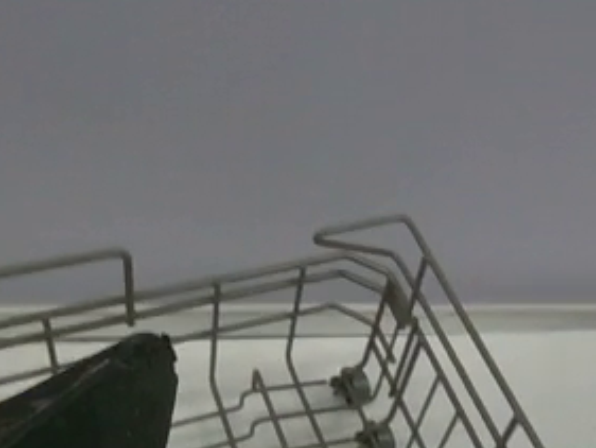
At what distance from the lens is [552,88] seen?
57.7cm

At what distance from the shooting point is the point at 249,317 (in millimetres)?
706

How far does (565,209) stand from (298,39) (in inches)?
11.33

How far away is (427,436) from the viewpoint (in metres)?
0.68

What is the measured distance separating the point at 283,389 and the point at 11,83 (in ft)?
0.97

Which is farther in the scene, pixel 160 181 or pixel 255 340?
pixel 255 340

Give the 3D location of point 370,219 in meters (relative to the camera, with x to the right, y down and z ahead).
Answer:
(0.058, -0.003, 0.655)

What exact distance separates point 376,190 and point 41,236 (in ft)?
0.82

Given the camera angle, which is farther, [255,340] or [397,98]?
[255,340]

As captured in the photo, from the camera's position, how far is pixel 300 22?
1.710 ft

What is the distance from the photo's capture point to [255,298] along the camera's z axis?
2.332 feet

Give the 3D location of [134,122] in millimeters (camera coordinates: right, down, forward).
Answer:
(-105, -66, 573)

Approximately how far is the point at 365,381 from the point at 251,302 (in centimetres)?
11.8

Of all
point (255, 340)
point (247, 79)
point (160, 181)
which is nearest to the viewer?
point (247, 79)

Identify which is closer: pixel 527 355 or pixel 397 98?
pixel 397 98

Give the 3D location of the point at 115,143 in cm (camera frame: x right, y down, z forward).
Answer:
(-11.9, -5.3, 58.5)

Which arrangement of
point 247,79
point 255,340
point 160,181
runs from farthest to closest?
point 255,340 → point 160,181 → point 247,79

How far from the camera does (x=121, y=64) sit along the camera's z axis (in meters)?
0.54

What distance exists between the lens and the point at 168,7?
508 millimetres

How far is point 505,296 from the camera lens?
76.7 cm

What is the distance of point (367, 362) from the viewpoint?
2.342ft

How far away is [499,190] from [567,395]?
0.21 metres

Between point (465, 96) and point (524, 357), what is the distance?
0.28 meters
